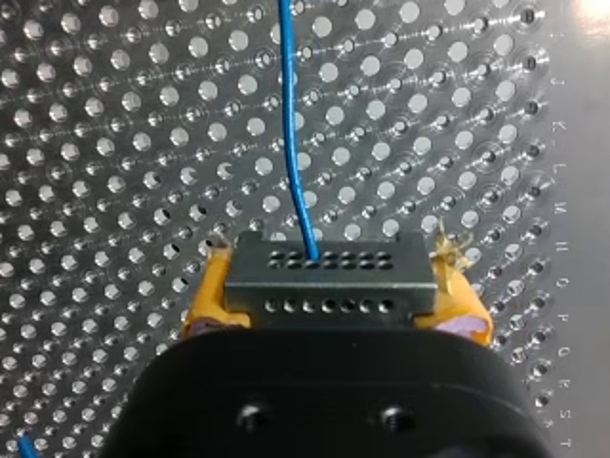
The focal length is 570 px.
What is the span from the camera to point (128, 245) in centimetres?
31.6

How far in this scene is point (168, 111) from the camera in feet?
0.946

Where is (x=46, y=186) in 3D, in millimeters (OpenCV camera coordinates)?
(-137, -23, 311)

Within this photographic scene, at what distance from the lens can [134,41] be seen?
28.0 cm

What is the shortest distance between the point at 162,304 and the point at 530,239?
0.662ft

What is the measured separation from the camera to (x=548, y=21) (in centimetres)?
25.0

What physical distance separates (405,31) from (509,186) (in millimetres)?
89

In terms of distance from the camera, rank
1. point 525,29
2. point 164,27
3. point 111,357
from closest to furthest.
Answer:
point 525,29, point 164,27, point 111,357

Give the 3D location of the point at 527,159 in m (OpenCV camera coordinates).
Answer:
(0.107, -0.033, 0.271)

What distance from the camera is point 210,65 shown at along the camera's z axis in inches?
10.95

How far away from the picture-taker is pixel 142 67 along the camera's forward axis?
283 millimetres

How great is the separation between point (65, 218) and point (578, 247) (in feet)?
0.883

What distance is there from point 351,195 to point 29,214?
0.176 metres

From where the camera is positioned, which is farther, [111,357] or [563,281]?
[111,357]

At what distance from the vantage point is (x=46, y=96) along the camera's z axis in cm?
29.5

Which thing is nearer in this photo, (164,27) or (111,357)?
(164,27)

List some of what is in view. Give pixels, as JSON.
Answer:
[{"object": "connector", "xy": [326, 281]}, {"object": "blue cable", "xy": [292, 144]}]

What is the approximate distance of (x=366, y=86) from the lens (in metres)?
0.271
